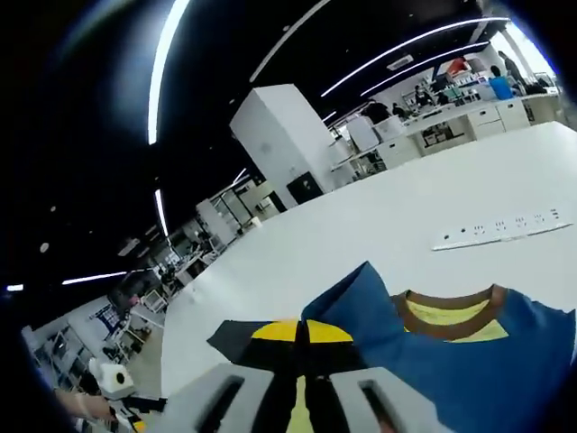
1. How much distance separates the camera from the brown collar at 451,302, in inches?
around 6.0 in
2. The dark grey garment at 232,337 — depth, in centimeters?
around 35.2 cm
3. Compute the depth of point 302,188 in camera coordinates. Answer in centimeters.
around 251.1 cm
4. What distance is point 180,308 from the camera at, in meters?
around 0.822 m
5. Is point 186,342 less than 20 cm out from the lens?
no
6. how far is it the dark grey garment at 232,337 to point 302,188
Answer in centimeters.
around 231.1 cm
